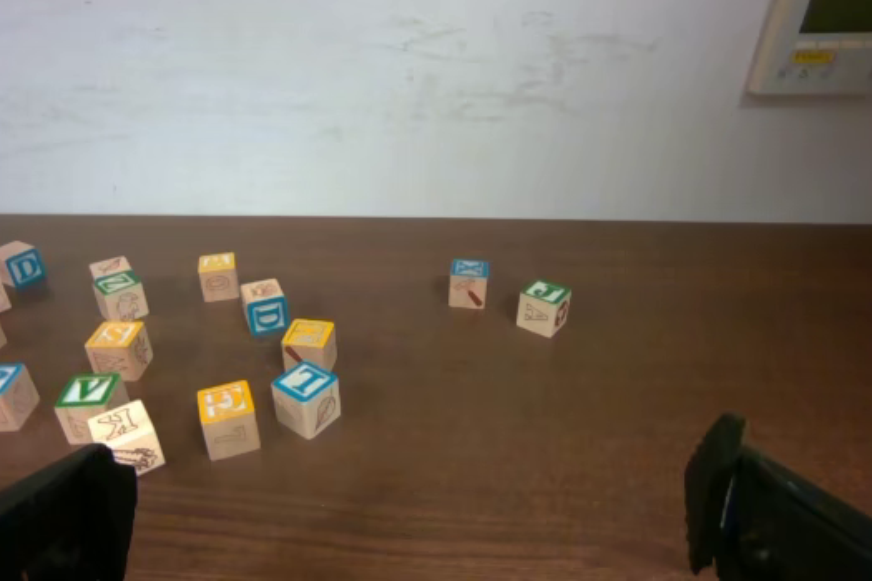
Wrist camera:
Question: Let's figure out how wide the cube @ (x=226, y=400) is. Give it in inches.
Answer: Approximately 1.2 inches

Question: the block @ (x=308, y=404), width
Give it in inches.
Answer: Approximately 1.8 inches

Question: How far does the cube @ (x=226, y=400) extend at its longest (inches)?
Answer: Approximately 1.7 inches

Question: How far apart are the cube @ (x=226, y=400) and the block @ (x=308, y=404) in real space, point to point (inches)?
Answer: Approximately 1.9 inches

